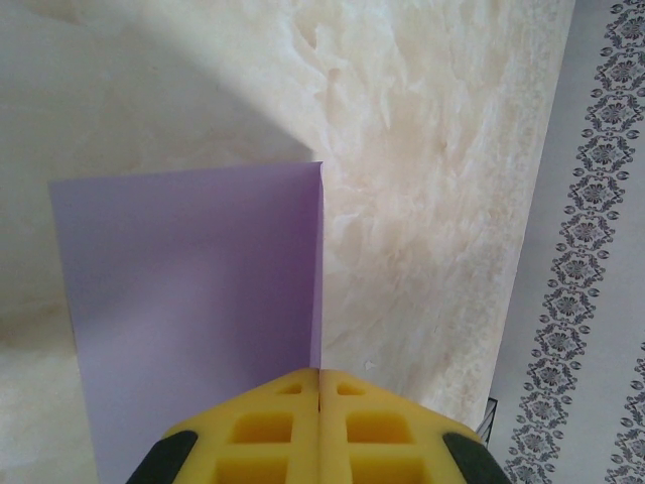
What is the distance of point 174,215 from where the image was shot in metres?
0.118

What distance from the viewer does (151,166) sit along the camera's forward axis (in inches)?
4.31

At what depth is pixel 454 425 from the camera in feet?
0.221

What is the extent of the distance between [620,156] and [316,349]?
613 millimetres

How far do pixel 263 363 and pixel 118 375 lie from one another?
0.202 feet

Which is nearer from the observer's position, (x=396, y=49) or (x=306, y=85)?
(x=306, y=85)

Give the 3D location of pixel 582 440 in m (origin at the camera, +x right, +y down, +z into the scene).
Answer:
(0.414, 0.303, 0.609)

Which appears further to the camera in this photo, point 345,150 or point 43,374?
point 345,150

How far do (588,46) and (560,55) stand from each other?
112 mm

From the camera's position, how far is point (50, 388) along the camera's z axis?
0.327 feet

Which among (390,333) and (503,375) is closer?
(390,333)

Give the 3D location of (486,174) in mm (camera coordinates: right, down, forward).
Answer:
(158, -65, 367)

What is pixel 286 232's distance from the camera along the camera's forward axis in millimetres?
160

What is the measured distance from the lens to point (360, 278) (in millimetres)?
216

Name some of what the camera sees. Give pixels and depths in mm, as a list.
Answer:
- paper (191, 293): 128 mm

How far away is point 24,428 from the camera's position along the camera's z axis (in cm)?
9.7

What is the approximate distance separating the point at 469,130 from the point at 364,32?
163 mm

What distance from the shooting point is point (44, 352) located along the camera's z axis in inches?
3.82
